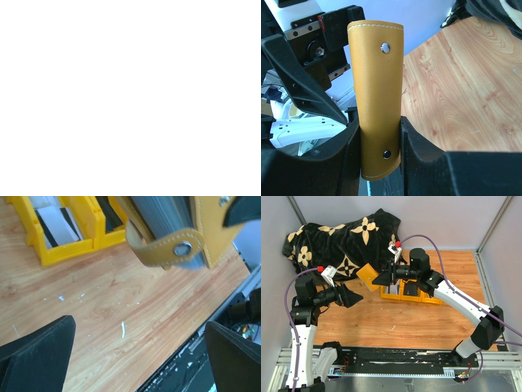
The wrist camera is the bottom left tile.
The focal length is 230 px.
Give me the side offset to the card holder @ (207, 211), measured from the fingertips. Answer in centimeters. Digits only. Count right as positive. 3.6
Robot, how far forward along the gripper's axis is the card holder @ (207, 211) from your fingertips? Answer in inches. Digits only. 1.2
